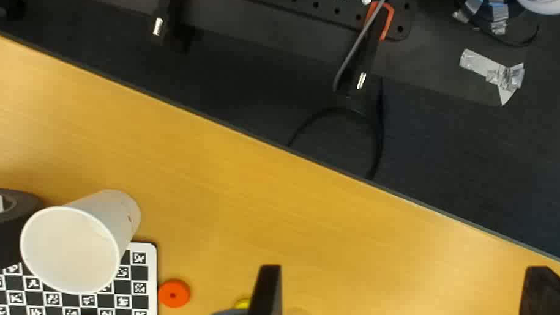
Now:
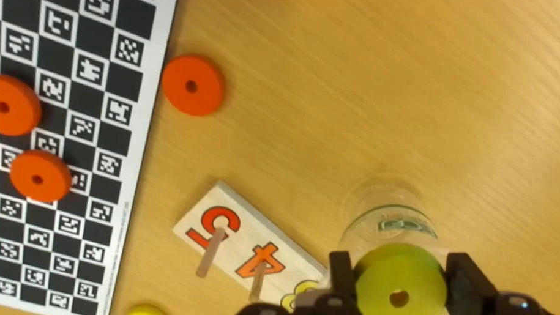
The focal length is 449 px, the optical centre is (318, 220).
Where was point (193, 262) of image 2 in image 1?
out of view
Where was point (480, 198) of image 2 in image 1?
[338, 304]
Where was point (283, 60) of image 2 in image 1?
[213, 270]
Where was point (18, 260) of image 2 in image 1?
out of view
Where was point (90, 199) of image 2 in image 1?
out of view
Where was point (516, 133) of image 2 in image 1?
[340, 269]
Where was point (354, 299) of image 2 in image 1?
on the gripper
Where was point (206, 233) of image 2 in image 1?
out of view
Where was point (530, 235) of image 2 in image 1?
out of view
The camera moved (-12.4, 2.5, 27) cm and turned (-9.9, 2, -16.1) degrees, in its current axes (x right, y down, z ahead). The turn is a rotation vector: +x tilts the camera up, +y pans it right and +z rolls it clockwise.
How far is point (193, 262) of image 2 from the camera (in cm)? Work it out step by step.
Same point in image 1: out of view, so can't triangulate
Depth ≈ 35.6 cm
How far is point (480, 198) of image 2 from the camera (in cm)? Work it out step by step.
Same point in image 1: (338, 304)
Lens distortion: small
Without the rotation = (338, 304) rotated by (9.9, -2, 16.1) degrees = (309, 226)
Parallax in x = 309 - 480 = -171 px
Pixels from centre = 309 - 318 = -9 px
Depth = (focal length · move right - pixels from centre · move ahead) / parallax = (449 · (-12.4) - (-9) · 27) / (-171) = (-5567.6 - (-243)) / (-171) = -5324.6 / (-171) = 31.1 cm
